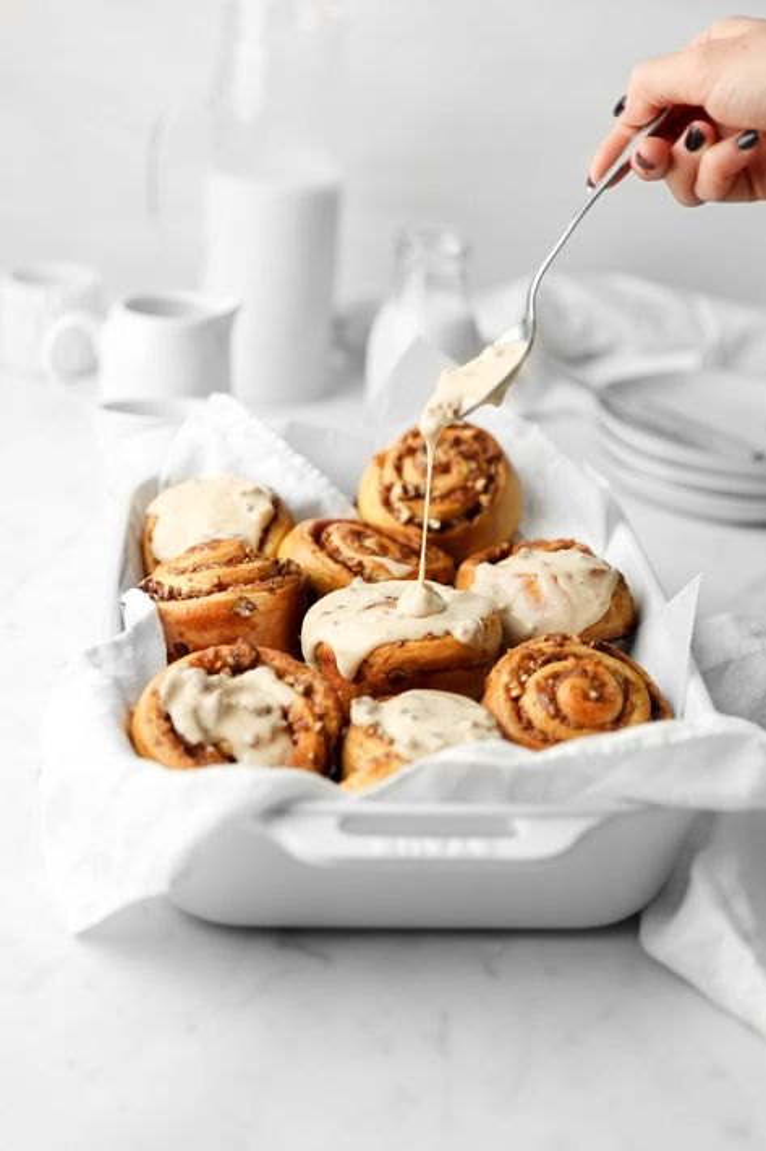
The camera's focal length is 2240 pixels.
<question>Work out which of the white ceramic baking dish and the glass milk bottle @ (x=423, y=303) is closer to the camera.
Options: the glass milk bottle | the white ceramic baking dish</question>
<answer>the white ceramic baking dish</answer>
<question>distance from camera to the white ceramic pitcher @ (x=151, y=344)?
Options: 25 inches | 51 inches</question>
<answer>51 inches</answer>
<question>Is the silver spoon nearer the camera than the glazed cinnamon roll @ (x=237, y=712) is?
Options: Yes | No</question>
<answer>No</answer>
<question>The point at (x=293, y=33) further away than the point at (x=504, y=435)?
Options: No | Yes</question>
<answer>Yes</answer>
